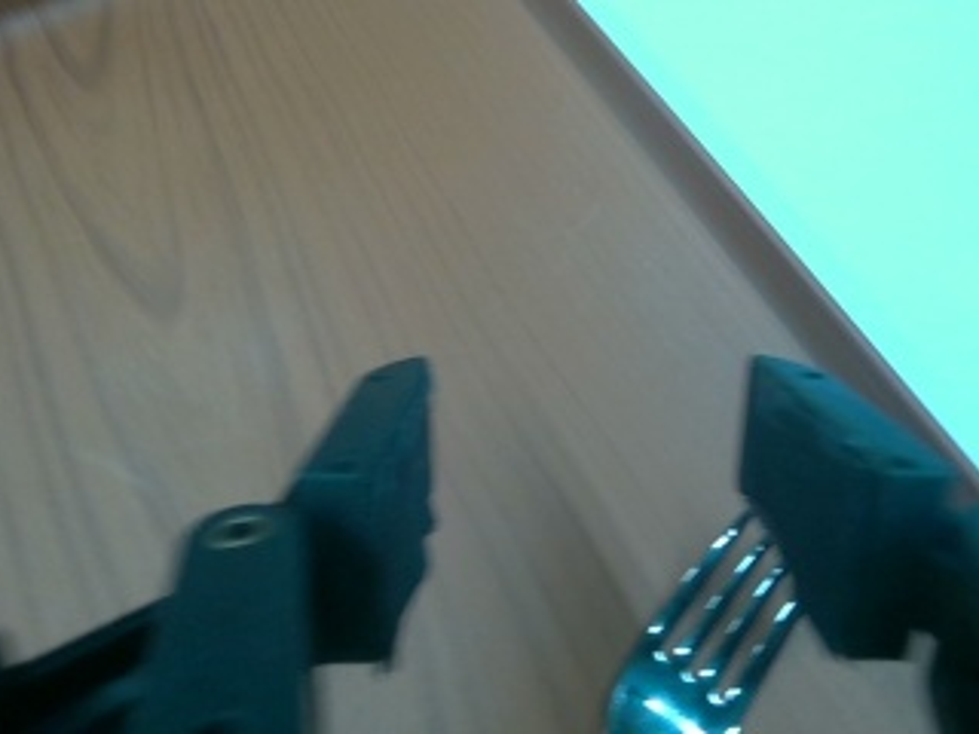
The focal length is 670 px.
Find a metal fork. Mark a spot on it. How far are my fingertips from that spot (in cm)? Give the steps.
Where the fingertips would meet: pixel (580, 405), depth ≈ 11.2 cm
Metal fork: pixel (680, 695), depth ≈ 13.7 cm
Forward = object depth − fingertip depth = 13.7 − 11.2 = 2.5 cm
Right of the fingertips ≈ 2.3 cm
Down from the fingertips ≈ 6.2 cm
Distance = √(forward² + right² + down²) = √(2.5² + 2.3² + 6.2²) = 7.1 cm
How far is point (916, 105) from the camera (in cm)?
20.6
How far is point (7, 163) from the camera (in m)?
0.208
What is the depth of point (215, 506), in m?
0.159
